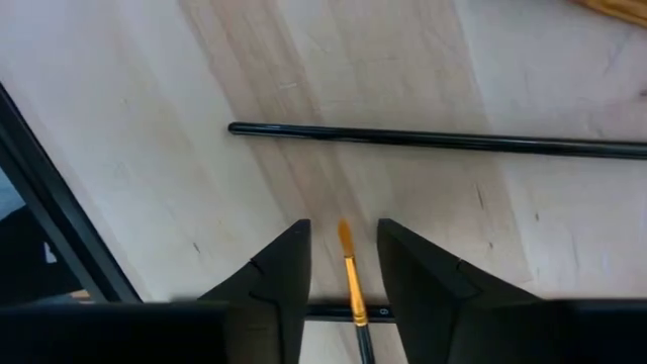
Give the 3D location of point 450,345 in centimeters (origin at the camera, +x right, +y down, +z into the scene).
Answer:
(2.5, 3.3, 6.5)

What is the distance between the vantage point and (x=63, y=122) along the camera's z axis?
0.107m

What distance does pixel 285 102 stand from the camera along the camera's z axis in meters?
0.096

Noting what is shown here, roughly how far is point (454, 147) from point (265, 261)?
0.200ft

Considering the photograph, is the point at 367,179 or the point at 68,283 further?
the point at 68,283

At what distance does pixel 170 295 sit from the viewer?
12.5 centimetres

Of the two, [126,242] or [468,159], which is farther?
[126,242]

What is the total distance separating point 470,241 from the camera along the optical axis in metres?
0.103

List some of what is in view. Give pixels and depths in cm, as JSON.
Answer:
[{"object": "thin brush", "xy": [352, 278], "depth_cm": 11.2}]

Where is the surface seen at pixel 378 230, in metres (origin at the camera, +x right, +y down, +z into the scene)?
(0.018, 0.016, 0.105)

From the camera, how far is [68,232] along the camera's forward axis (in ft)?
0.398

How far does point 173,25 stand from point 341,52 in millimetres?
49

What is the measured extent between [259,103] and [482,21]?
0.064m

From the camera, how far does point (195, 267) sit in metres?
0.120

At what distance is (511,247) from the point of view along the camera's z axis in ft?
0.335

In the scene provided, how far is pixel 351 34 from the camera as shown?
0.088 meters

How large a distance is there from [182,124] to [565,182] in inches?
4.54

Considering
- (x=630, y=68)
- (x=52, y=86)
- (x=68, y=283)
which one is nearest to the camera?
(x=630, y=68)
